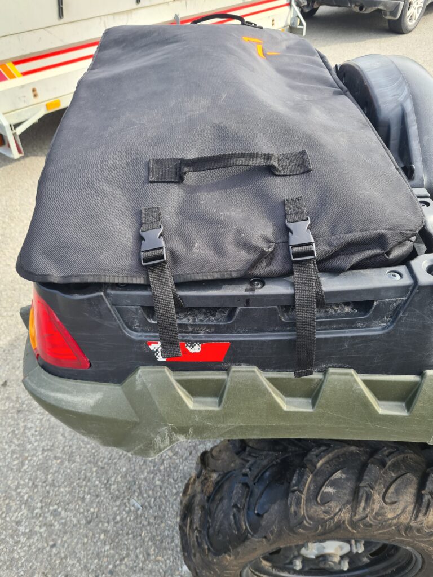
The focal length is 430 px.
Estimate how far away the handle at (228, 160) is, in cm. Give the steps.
Endpoints: (148, 172), (310, 160)
Actual size ≈ 22.0 cm
Size in the image = sqrt((310 - 148)^2 + (172 - 160)^2) = 162 px
Distance from the camera = focal length * actual size / size in the image = 430 * 22.0 / 162 = 58.4 cm
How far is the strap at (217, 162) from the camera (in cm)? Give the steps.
Endpoints: (148, 171), (310, 161)
Actual size ≈ 22.0 cm
Size in the image = sqrt((310 - 148)^2 + (171 - 161)^2) = 162 px
Distance from the camera = focal length * actual size / size in the image = 430 * 22.0 / 162 = 58.4 cm
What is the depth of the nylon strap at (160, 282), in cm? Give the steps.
Endpoints: (145, 208), (177, 356)
Actual size ≈ 19.1 cm
Size in the image = sqrt((177 - 145)^2 + (356 - 208)^2) = 151 px
Distance from the camera = focal length * actual size / size in the image = 430 * 19.1 / 151 = 54.4 cm
